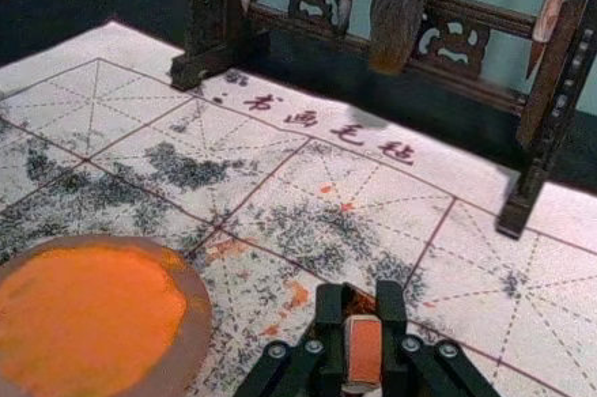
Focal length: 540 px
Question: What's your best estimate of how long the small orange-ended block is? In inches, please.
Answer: 0.8

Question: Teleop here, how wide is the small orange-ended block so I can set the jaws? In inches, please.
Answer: 0.4

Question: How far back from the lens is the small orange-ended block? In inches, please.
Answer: 5.8

